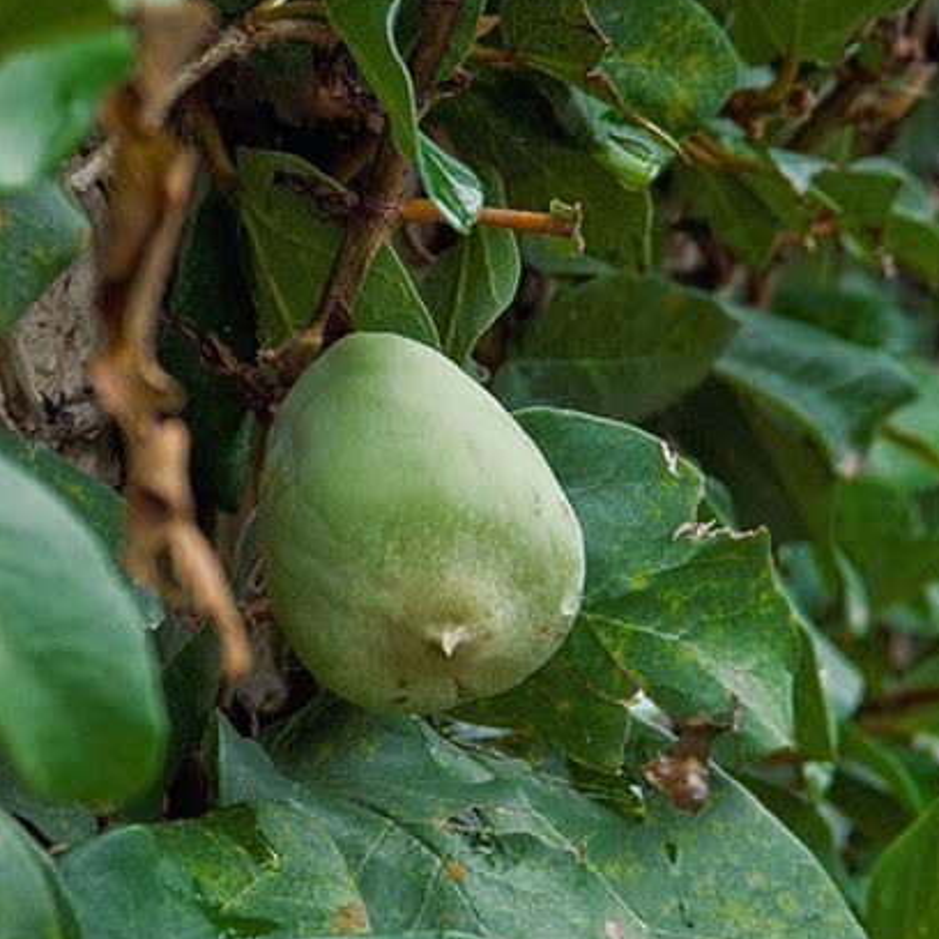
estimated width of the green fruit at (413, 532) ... 4 cm
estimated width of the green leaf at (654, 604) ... 5 cm
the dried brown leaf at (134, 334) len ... 8 cm
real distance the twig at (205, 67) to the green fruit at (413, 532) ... 9 cm
